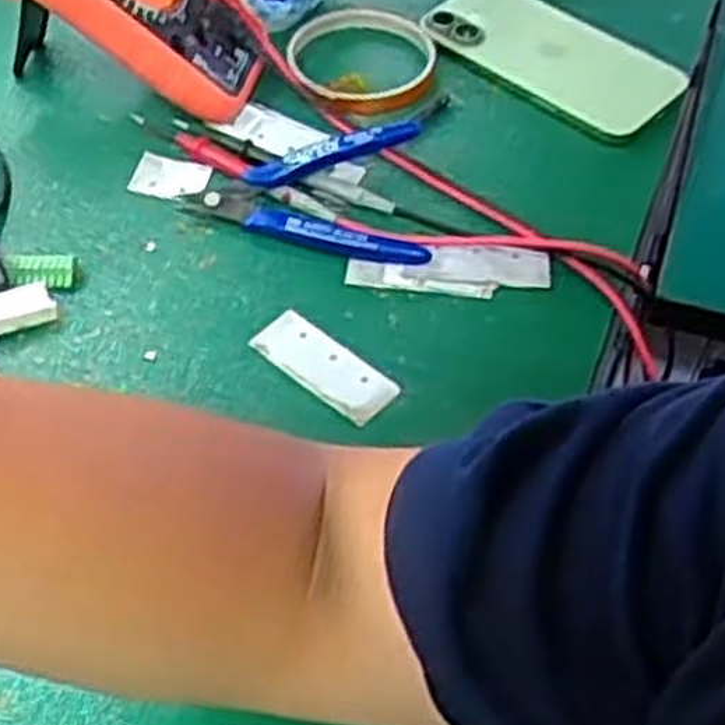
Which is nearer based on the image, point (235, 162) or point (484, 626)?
point (484, 626)

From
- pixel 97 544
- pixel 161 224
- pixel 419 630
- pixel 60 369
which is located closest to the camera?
pixel 97 544

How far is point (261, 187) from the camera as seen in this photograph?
547mm

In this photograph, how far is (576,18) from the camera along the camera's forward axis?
64.4 cm

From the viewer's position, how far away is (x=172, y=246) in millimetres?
538

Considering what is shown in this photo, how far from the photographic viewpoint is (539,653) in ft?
0.964

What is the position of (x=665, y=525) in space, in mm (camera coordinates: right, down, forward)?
(78, 42, 284)

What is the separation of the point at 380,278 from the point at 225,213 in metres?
0.086

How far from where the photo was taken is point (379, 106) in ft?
1.985

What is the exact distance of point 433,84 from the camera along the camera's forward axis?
24.13 inches

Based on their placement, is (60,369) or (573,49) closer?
(60,369)

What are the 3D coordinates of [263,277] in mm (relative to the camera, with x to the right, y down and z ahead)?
(-48, -41, 524)

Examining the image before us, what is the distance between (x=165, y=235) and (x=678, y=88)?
0.963 ft

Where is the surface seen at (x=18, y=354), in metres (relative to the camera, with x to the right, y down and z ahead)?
(-0.156, -0.004, 0.493)

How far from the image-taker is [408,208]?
55.6 centimetres

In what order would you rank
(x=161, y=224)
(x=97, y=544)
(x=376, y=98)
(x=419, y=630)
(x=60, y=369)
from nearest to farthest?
(x=97, y=544) → (x=419, y=630) → (x=60, y=369) → (x=161, y=224) → (x=376, y=98)

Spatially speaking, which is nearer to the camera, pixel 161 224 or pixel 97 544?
pixel 97 544

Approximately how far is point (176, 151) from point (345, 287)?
0.426 feet

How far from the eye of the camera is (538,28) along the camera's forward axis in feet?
2.091

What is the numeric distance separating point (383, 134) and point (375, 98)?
5.6 cm

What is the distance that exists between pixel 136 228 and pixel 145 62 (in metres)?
0.094

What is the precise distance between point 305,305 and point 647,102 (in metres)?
0.232

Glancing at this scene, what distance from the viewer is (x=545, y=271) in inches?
20.82
